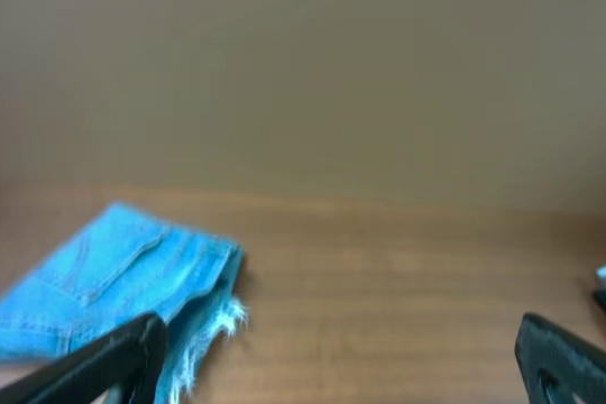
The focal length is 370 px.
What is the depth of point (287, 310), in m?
0.49
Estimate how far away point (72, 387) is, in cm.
6.4
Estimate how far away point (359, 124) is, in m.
0.61
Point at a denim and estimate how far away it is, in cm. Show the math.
Position in the image: (137, 265)
Edge pixels: (26, 275), (235, 326)
Apparent span = sqrt((235 - 26)**2 + (326 - 275)**2) = 215 px
Real span ~ 24.3 cm
Depth = focal length * real span / apparent span = 370 * 24.3 / 215 = 41.8 cm
